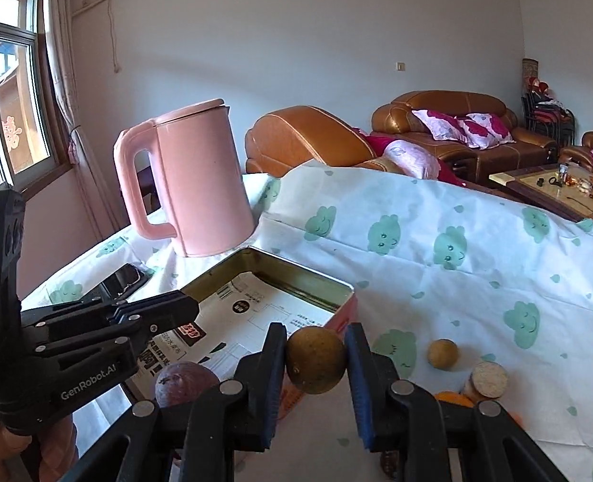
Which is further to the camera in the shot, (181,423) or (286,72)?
(286,72)

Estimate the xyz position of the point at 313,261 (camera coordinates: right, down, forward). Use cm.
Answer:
(2.2, 2.6, 36.8)

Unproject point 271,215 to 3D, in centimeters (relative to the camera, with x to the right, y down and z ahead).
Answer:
(-4.1, -4.1, 47.7)

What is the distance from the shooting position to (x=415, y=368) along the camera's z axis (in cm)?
21.5

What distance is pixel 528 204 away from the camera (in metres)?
1.21

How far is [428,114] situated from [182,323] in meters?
2.62

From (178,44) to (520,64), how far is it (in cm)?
434.6

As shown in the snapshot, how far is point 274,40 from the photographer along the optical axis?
2009mm

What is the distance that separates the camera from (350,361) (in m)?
0.10

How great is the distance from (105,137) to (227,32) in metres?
1.27

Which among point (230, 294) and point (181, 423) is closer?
point (181, 423)

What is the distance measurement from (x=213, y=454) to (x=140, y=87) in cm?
248.6

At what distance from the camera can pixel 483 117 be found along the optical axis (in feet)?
7.69

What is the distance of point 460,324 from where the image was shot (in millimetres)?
242

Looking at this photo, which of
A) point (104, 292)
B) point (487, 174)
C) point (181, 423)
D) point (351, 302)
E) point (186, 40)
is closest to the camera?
point (181, 423)

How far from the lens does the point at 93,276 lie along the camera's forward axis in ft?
1.27

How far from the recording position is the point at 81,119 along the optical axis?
1696 millimetres

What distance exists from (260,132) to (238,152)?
0.75 m

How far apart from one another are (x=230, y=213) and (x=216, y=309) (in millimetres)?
162

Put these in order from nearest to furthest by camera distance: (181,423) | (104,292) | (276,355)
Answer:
1. (181,423)
2. (276,355)
3. (104,292)

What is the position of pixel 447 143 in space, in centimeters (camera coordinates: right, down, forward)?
(115.3, -77.0, 195.5)

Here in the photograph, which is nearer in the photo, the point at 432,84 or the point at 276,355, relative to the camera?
the point at 276,355

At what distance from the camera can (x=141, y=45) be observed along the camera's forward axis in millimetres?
1671
